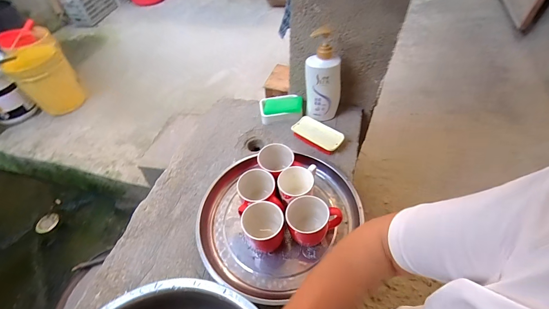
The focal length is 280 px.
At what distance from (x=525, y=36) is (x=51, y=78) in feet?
10.972

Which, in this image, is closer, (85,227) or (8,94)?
(85,227)

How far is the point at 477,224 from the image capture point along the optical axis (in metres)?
0.238

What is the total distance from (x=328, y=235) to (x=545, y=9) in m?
2.425

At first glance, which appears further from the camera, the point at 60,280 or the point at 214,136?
the point at 60,280

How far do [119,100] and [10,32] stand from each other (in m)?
0.855

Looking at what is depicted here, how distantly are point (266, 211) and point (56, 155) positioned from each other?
172.1 cm

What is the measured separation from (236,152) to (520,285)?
25.01 inches

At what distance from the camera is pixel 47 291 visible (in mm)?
1419

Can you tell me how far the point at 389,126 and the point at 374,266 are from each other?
4.905 feet

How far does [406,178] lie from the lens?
1498 mm

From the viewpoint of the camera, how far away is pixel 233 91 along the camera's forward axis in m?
1.981

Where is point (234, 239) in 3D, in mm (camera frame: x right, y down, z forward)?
(-86, 181, 587)

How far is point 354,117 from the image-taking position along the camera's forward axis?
0.807 metres

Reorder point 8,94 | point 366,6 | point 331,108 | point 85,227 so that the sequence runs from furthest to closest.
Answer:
1. point 8,94
2. point 85,227
3. point 331,108
4. point 366,6

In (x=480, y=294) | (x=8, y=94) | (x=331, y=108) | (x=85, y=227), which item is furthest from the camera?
(x=8, y=94)

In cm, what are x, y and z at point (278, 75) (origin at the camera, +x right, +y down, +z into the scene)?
(2.4, -43.6, 151.1)

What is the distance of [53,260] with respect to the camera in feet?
4.923

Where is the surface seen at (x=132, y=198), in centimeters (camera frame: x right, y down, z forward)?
(-87.7, 27.0, 169.6)

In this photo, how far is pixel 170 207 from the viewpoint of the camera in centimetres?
65.7

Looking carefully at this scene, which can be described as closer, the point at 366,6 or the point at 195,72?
the point at 366,6

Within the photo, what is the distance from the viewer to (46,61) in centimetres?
177.2

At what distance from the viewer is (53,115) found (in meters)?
1.996
